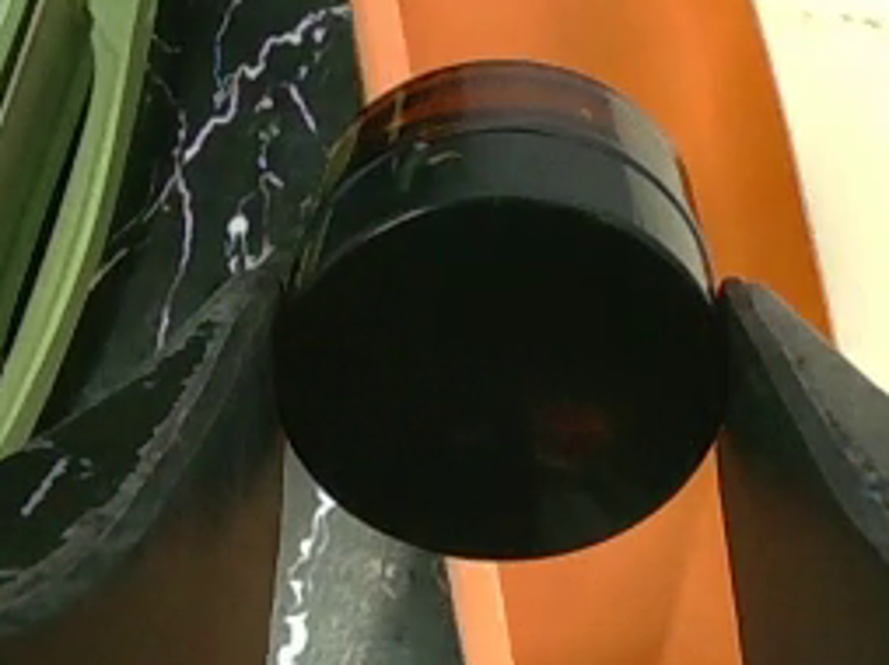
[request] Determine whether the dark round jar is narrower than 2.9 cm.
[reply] No
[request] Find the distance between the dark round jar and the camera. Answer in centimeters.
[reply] It's about 13.1 cm away.
